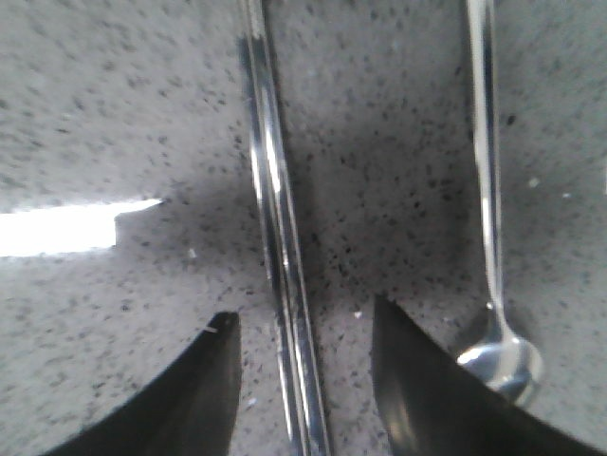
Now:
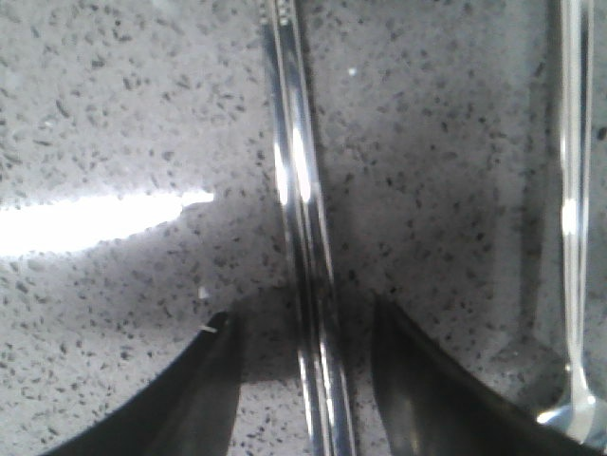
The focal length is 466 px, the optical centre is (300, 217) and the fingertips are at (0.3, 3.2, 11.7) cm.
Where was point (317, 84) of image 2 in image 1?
[283, 82]
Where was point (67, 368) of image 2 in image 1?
[76, 319]
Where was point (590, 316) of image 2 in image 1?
[511, 270]
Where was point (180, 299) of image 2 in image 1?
[172, 259]
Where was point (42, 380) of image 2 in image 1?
[53, 331]
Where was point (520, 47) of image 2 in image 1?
[441, 54]
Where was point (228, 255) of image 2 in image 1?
[211, 221]
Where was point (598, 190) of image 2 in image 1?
[511, 165]
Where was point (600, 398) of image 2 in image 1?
[524, 339]
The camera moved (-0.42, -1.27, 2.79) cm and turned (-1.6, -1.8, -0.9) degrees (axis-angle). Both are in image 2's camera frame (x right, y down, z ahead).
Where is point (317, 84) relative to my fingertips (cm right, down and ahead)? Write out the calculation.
In image 1: (283, 82)
Lens distortion: small
Without the rotation = (283, 82) rotated by (1.6, 1.8, 0.9) degrees = (300, 68)
Parallax in x = 300 - 317 = -17 px
Pixels from centre = 300 - 300 = 0 px
Depth = (focal length * move right - pixels from centre * move ahead) / parallax = (466 * (-0.42) - 0 * 2.79) / (-17) = (-195.72 - 0) / (-17) = -195.72 / (-17) = 11.5 cm
Right of the camera = (x - centre x) * depth / focal length = (317 - 300) * 11.5 / 466 = 0.4 cm
Down from the camera = (y - centre y) * depth / focal length = (84 - 217) * 11.5 / 466 = -3.3 cm
From the fingertips = (right, down, depth) - fingertips = (0.4, -3.3, 11.5) - (0.3, 3.2, 11.7) = (0.1, -6.5, -0.2) cm
If I closed now, would that point be between the fingertips? no
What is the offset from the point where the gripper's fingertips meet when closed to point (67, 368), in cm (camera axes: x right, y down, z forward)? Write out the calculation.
In image 1: (76, 319)
Lens distortion: small
Without the rotation = (76, 319) rotated by (1.6, 1.8, 0.9) degrees = (94, 301)
Parallax in y = 301 - 368 = -67 px
Pixels from centre = 301 - 217 = 84 px
Depth = (focal length * move down - pixels from centre * move ahead) / parallax = (466 * (-1.27) - 84 * 2.79) / (-67) = (-591.82 - 234.36) / (-67) = -826.18 / (-67) = 12.3 cm
Right of the camera = (x - centre x) * depth / focal length = (67 - 300) * 12.3 / 466 = -6.2 cm
Down from the camera = (y - centre y) * depth / focal length = (368 - 217) * 12.3 / 466 = 4.0 cm
From the fingertips = (right, down, depth) - fingertips = (-6.2, 4.0, 12.3) - (0.3, 3.2, 11.7) = (-6.5, 0.8, 0.6) cm
If I closed now, would that point be between the fingertips? no
